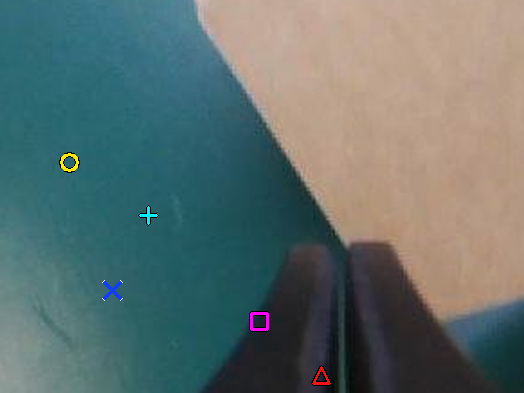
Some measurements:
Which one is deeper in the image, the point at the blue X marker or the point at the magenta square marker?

the point at the blue X marker

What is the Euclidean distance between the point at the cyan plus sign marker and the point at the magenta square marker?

20.5 centimetres

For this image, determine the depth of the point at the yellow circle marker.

30.0 centimetres

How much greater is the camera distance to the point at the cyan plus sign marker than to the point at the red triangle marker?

21.0 centimetres

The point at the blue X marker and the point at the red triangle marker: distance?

21.9 centimetres

